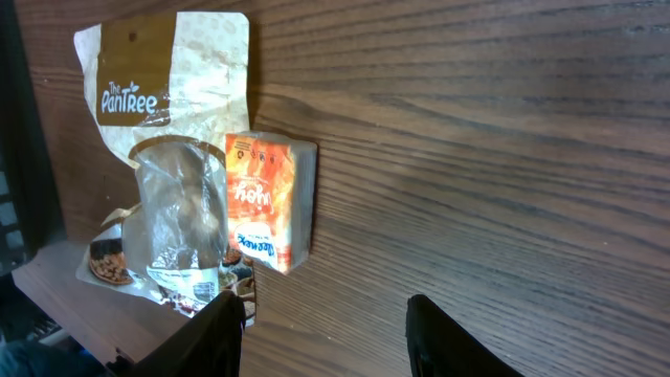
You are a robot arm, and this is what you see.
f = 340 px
How broad is the packet at (270, 160), in cm?
5.0 cm
How long do you think the packet at (270, 160) is, in cm?
7.4 cm
Give me the depth of the packet at (270, 160). In cm, please.
18.0 cm
